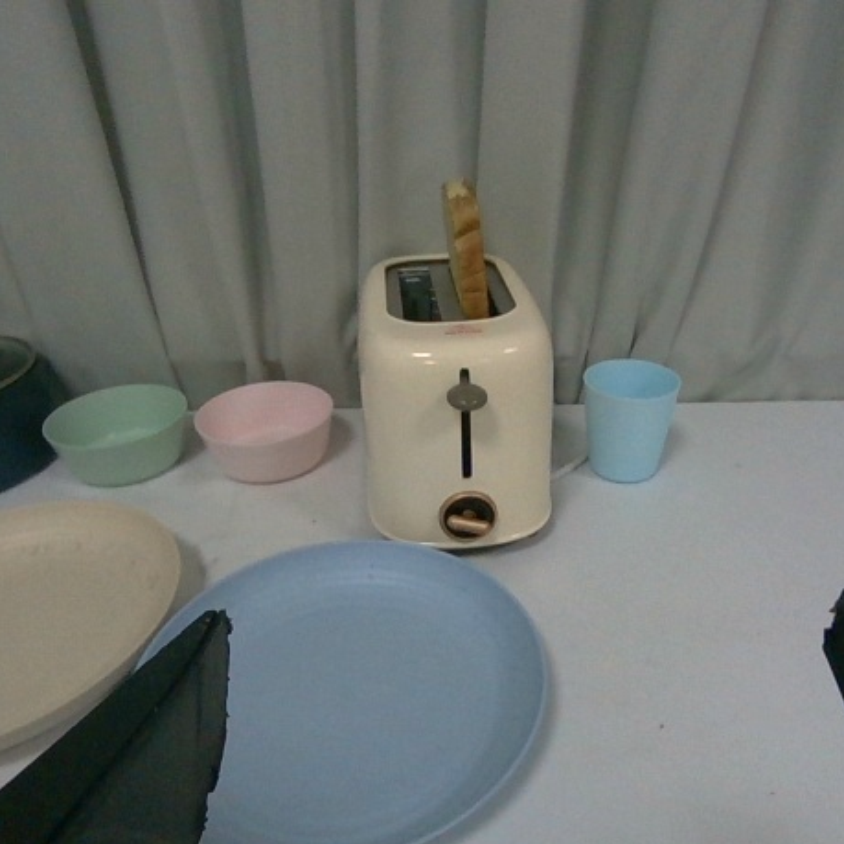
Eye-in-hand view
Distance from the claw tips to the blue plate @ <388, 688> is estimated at 339 mm.
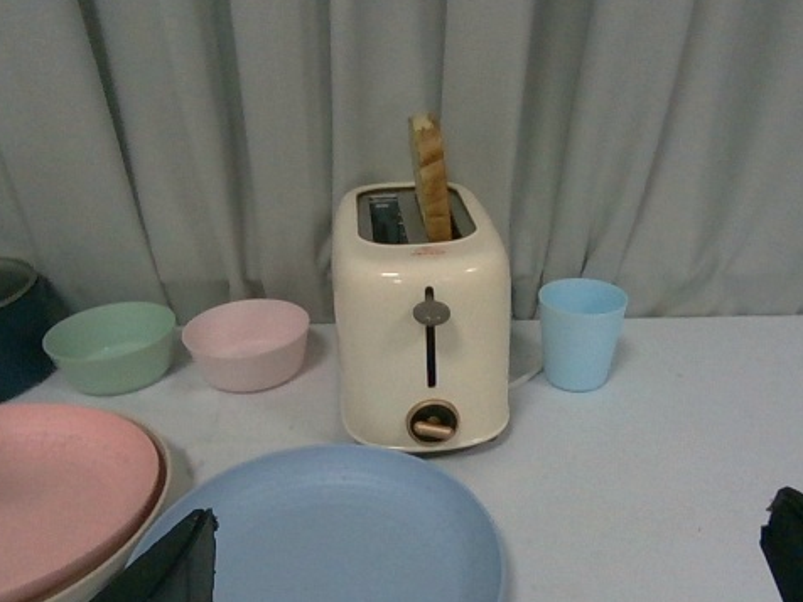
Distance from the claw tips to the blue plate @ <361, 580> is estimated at 340 mm.
